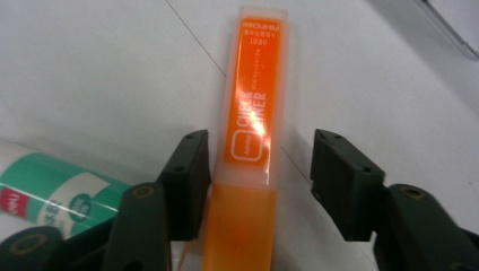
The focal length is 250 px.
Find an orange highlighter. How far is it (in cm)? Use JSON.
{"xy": [257, 106], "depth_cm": 10.0}
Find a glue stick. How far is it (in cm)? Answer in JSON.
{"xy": [61, 191], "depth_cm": 8.7}
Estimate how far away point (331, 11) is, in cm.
12.4
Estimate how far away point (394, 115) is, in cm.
11.8
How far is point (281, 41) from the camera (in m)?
0.105
